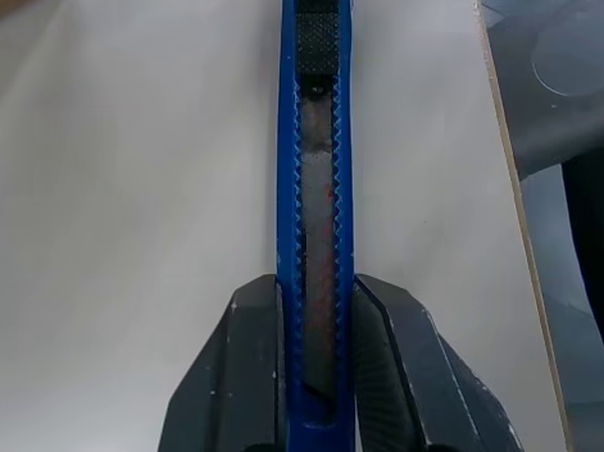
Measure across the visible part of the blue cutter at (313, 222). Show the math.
Real size ≈ 1.4 cm
Edge pixels: (277, 222), (351, 222)
Size in pixels = 351 - 277 = 74 px
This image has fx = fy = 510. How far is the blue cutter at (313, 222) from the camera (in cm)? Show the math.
Depth = focal length * real size / size in pixels = 510 * 1.4 / 74 = 9.6 cm
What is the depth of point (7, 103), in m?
0.120
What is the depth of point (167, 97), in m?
0.117
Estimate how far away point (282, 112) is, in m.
0.102
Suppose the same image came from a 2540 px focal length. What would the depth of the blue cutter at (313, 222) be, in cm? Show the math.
Depth = focal length * real size / size in pixels = 2540 * 1.4 / 74 = 48.1 cm
